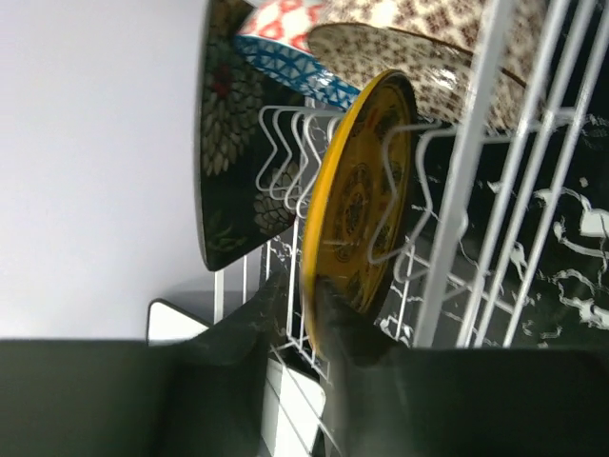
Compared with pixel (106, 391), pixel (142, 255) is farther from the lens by 50 centimeters.
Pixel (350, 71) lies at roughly 22 centimeters from the camera.
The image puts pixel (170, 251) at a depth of 55 centimeters.
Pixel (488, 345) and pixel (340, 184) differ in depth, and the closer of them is pixel (340, 184).
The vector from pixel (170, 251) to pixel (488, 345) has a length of 45 centimeters.
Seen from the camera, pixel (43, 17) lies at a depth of 39 centimeters.
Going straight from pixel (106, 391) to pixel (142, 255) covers 55 centimeters.
